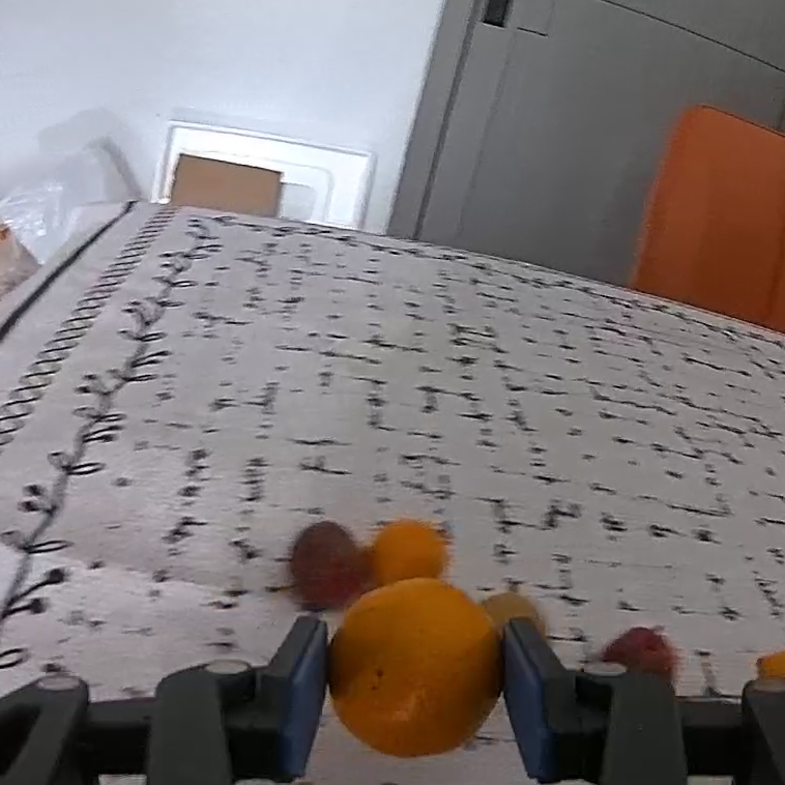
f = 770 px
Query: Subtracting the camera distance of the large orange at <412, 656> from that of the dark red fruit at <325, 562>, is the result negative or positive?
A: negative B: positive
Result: B
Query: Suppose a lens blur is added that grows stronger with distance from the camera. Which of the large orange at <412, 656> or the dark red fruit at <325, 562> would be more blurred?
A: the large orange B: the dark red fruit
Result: B
